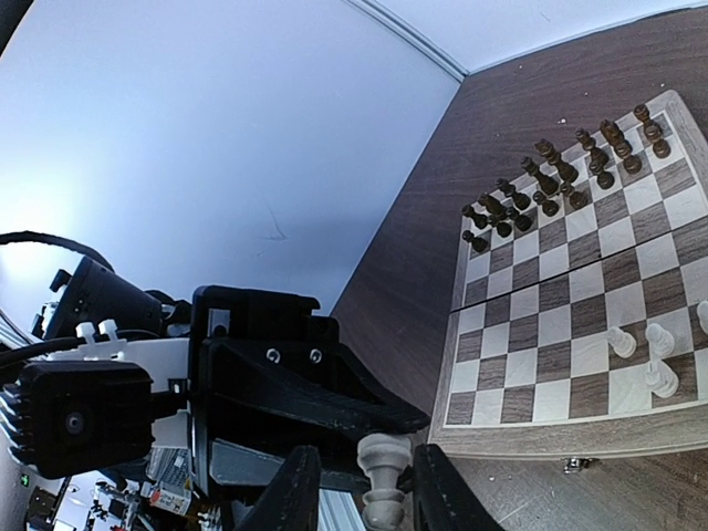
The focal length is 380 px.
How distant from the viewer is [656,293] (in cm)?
19.4

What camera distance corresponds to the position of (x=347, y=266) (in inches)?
30.59

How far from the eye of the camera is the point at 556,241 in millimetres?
297

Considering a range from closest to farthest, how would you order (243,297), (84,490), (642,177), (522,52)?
1. (243,297)
2. (642,177)
3. (522,52)
4. (84,490)

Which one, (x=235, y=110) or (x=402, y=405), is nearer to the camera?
(x=402, y=405)

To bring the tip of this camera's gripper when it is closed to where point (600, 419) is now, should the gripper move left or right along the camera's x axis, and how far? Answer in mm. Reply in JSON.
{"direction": "right", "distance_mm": 153}

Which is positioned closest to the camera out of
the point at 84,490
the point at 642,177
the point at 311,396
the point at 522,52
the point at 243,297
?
the point at 311,396

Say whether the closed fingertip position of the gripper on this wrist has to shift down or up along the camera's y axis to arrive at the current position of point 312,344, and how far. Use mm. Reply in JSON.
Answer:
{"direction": "up", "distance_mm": 19}

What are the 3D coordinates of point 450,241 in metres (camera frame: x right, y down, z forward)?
(0.122, -0.027, 0.493)

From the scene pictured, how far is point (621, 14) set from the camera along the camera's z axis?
1.134 feet

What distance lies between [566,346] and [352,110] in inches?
24.80

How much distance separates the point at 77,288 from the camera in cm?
15.9

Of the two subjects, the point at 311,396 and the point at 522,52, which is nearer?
the point at 311,396

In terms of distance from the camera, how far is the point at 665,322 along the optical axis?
181mm

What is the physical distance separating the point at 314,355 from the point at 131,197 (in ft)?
2.143

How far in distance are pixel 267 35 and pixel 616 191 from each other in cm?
67.7

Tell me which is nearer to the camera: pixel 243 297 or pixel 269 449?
pixel 269 449

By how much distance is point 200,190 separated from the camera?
66.6 cm

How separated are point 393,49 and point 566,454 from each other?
2.587ft

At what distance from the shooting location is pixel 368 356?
0.532m

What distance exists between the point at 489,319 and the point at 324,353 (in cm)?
21.9

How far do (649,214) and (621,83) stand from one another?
20.9 centimetres

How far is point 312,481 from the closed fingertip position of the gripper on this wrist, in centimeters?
1.8

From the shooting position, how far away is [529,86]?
0.487 meters

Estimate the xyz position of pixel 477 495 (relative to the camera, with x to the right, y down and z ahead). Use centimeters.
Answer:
(9.9, 19.6, 26.4)

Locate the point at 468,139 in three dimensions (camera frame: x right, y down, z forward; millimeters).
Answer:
(181, -203, 583)

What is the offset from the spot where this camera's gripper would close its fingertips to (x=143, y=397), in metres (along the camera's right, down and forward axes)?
(-0.078, -0.007, 0.020)
